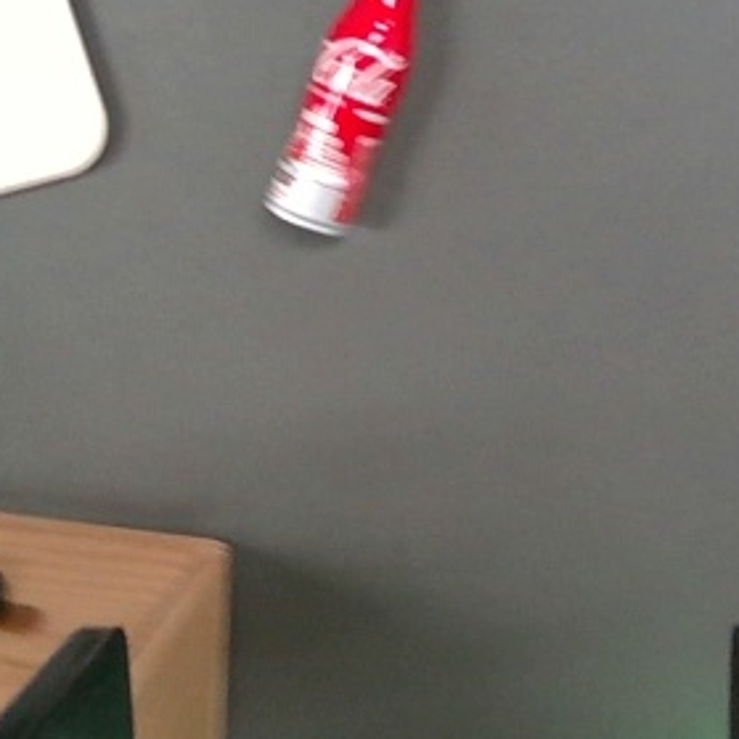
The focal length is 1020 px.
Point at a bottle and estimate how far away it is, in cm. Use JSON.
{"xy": [321, 176], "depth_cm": 60.4}
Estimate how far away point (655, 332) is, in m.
0.671
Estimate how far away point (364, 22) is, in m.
0.586
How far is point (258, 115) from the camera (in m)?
0.646
